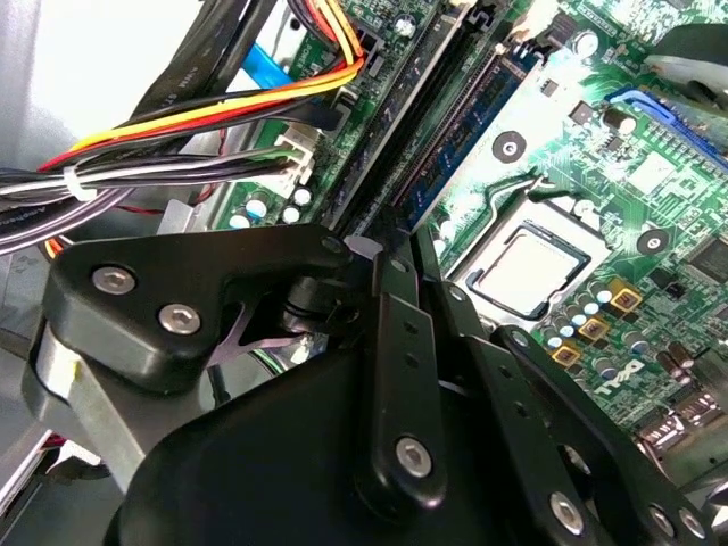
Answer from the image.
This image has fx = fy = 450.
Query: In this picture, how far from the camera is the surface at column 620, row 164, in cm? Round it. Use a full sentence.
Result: From where the picture was taken, the surface at column 620, row 164 is about 16 centimeters away.
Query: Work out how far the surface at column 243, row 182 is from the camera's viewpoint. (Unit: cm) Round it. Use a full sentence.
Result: The camera's distance to the surface at column 243, row 182 comes out to 17 centimeters.
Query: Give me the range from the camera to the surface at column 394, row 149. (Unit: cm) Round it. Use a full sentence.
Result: The distance from the camera to the surface at column 394, row 149 is 16 centimeters.
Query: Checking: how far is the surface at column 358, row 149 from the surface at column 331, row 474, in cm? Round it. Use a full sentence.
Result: The vector from the surface at column 358, row 149 to the surface at column 331, row 474 has a length of 12 centimeters.
